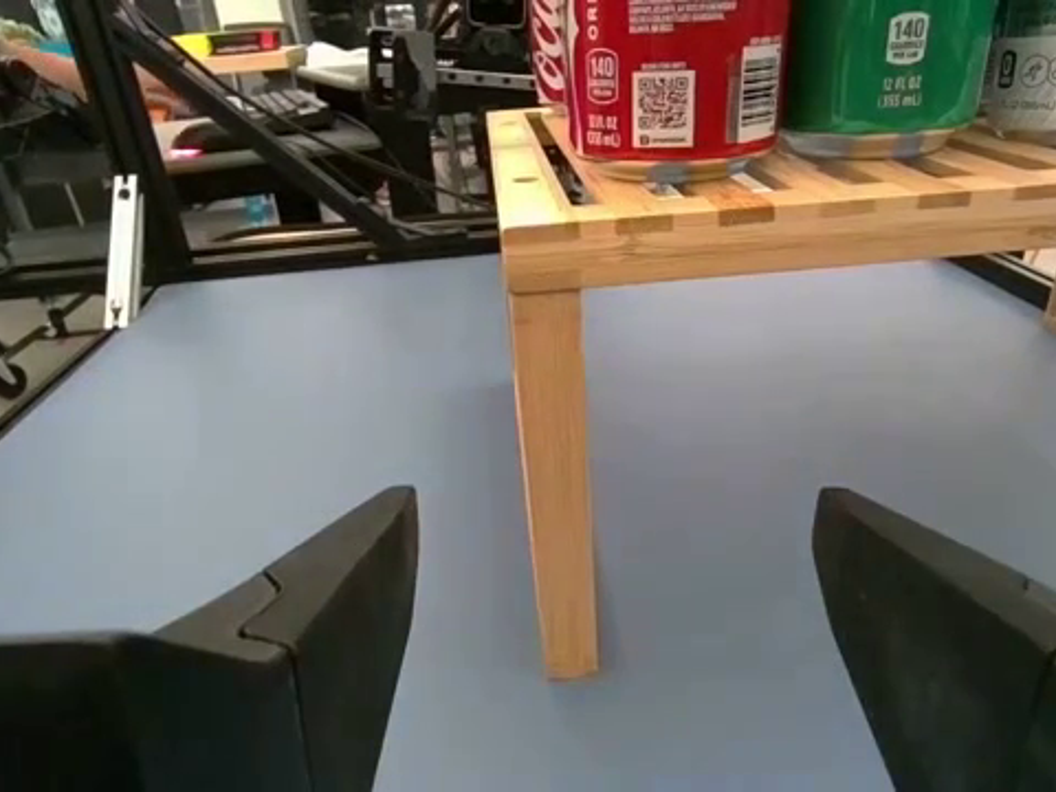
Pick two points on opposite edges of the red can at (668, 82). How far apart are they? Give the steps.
True size ≈ 6.1 cm
Edge pixels: (570, 82), (779, 82)
Apparent size = 779 − 570 = 209 px
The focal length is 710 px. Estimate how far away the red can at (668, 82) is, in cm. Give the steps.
Depth = focal length × true size ÷ apparent size = 710 × 6.1 ÷ 209 = 20.7 cm
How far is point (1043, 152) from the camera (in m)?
0.224
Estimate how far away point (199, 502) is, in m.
0.378
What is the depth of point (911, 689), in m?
0.080
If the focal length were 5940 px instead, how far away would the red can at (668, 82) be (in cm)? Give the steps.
Depth = focal length × true size ÷ apparent size = 5940 × 6.1 ÷ 209 = 173.4 cm
